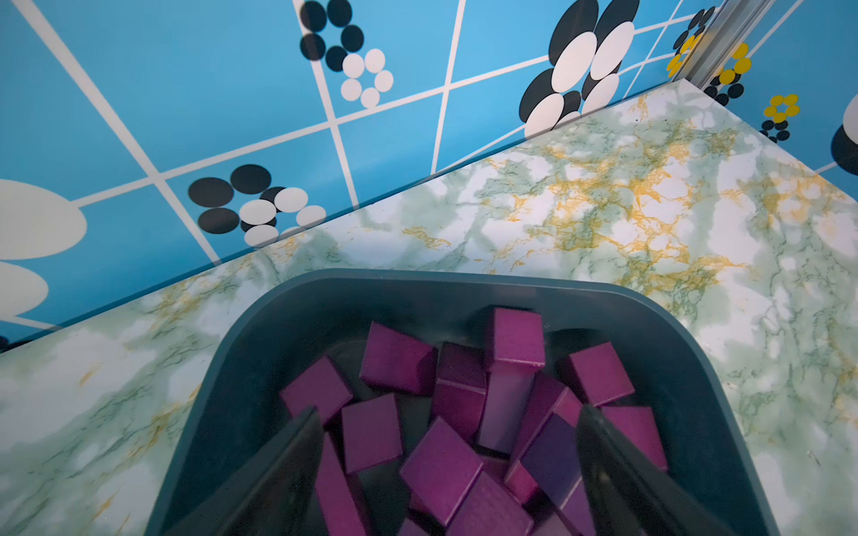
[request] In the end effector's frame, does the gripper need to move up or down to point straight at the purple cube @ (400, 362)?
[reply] down
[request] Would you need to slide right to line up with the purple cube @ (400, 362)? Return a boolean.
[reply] False
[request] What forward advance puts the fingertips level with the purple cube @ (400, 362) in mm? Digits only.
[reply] 66
